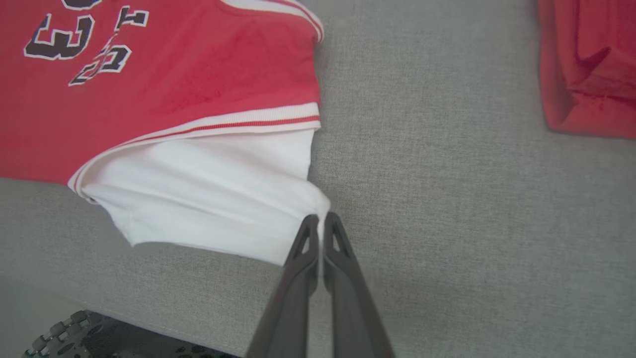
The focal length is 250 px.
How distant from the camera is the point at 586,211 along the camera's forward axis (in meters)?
0.130

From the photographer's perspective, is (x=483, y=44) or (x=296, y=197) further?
(x=483, y=44)

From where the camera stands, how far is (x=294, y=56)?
0.144m

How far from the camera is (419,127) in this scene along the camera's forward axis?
14.7cm

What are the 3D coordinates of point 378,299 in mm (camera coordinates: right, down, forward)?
(36, 60, 146)

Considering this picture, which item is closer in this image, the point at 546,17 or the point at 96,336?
the point at 546,17

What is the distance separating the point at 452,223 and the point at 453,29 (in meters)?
0.121

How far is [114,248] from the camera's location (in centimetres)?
18.1

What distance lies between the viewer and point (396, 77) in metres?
0.152

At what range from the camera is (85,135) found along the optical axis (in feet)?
0.552

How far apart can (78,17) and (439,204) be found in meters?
0.320

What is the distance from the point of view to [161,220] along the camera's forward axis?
13.6 centimetres

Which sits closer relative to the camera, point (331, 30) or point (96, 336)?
point (331, 30)

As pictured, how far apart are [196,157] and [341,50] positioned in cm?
11.3

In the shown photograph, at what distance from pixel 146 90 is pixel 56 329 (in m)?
0.503

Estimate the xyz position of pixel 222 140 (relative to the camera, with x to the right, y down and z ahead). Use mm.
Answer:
(-57, -35, 146)

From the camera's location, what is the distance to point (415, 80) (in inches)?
5.89
